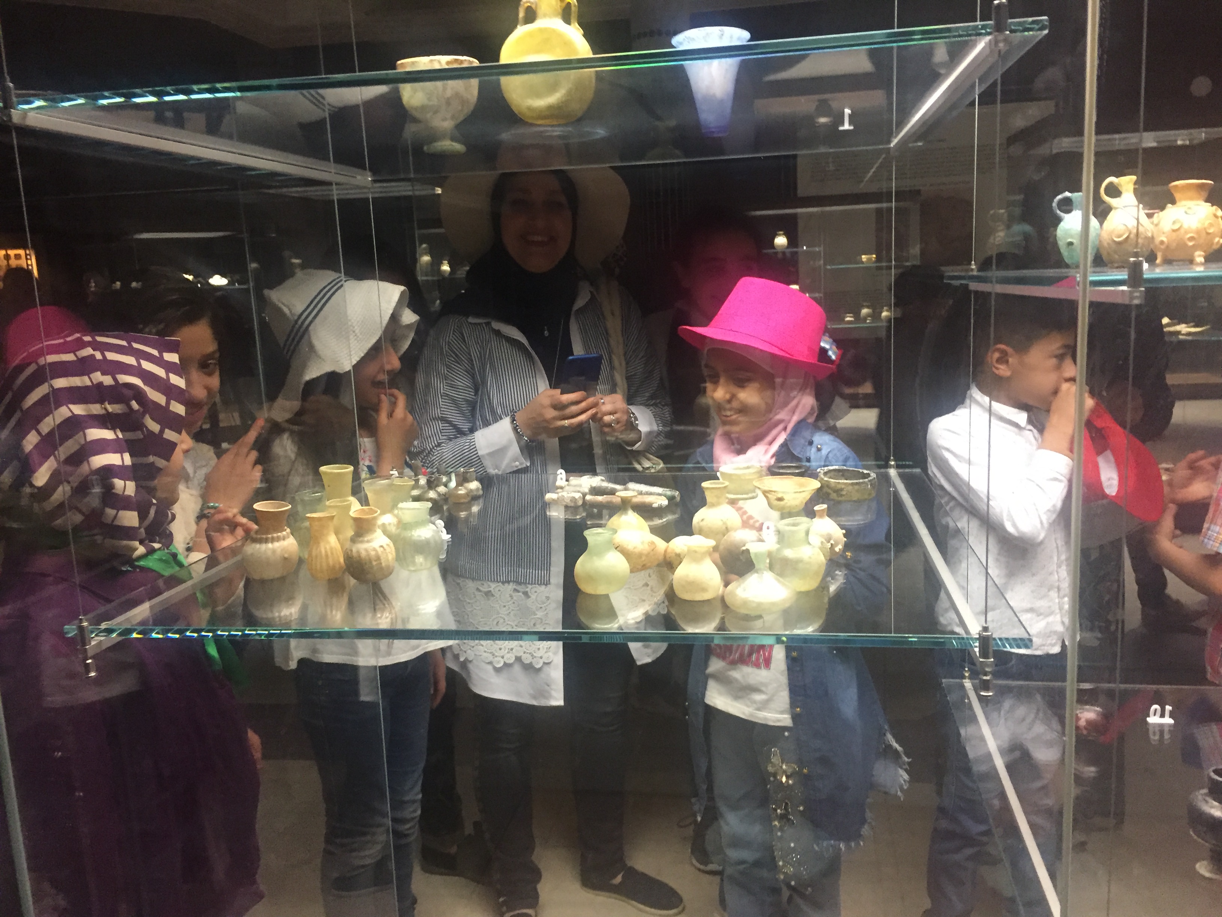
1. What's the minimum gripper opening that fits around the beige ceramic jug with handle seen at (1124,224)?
0.05 meters
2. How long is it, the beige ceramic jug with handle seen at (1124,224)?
0.10 meters
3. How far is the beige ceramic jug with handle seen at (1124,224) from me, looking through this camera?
1.25 meters
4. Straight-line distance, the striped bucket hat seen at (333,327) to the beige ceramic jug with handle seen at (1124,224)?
1.07 meters
